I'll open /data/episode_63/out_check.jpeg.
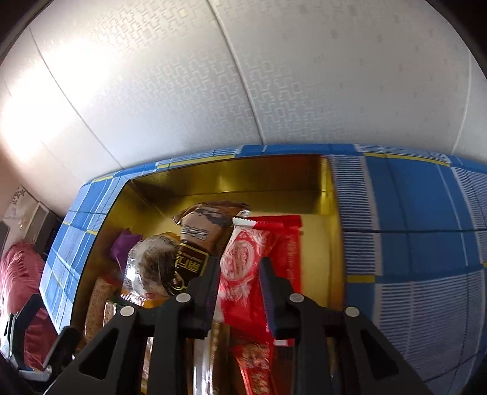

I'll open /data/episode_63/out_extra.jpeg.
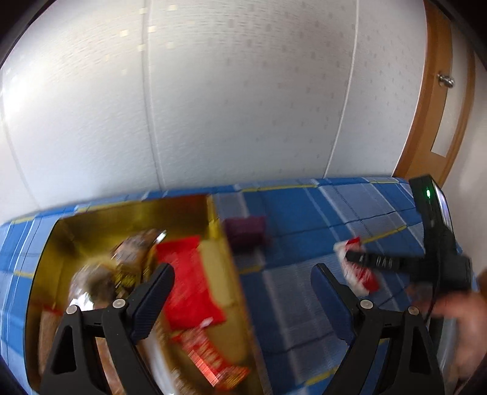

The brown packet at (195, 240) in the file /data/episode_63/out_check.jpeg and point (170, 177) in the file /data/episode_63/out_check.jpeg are 11.5 centimeters apart.
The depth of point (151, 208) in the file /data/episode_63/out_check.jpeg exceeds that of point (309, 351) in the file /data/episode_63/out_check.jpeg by 22.7 centimeters.
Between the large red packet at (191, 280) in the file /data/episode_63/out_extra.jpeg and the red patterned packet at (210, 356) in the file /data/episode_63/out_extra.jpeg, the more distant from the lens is the large red packet.
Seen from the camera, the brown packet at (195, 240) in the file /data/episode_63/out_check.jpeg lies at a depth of 16.6 centimeters.
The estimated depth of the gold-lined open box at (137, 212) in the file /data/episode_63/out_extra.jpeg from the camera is 24.1 centimeters.
